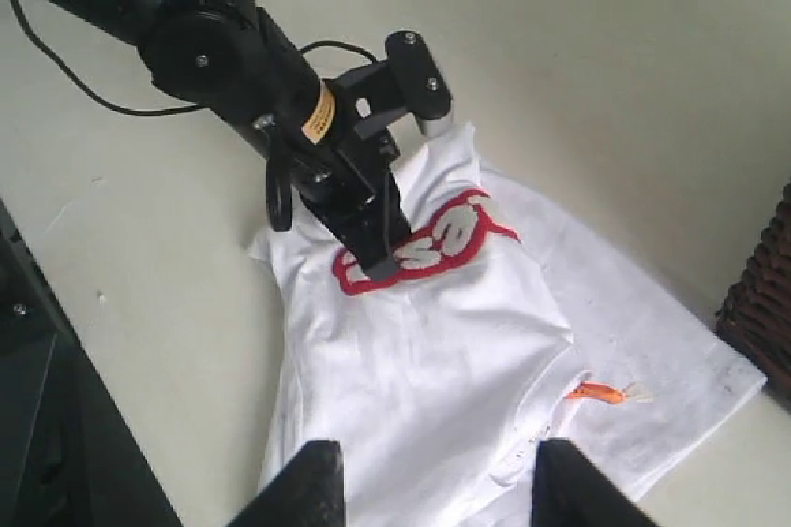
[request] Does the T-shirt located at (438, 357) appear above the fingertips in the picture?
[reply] yes
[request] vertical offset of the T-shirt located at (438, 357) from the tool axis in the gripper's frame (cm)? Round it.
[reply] 13 cm down
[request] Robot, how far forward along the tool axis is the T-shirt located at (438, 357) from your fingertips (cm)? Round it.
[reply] 32 cm
